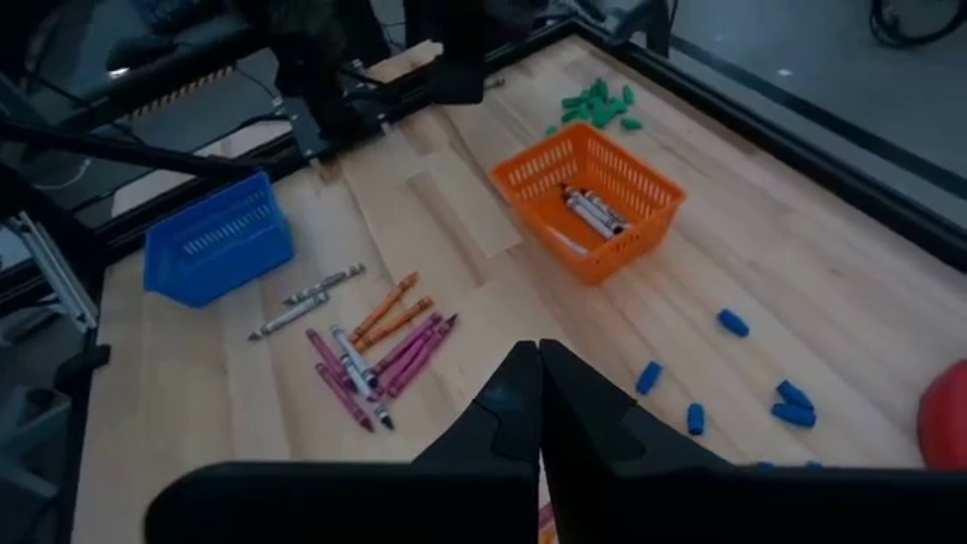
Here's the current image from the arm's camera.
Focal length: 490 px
Prompt: What is the lateral distance, with direction, from the gripper tips to the orange basket near <576, 159>? No need to be exact.
Response: 8 centimeters right

Prompt: how much to nudge the hand left or right for the magenta crayon near <401, 380>
No need to be exact.
Response: 8 centimeters left

Prompt: How far above or below the gripper's pointing line does the magenta crayon near <401, 380> sit in the in-hand camera? No need to be exact.
Response: 18 centimeters down

Prompt: Does the grey crayon near <321, 299> appear on the right-hand side relative to the gripper? (Y/N)
Response: N

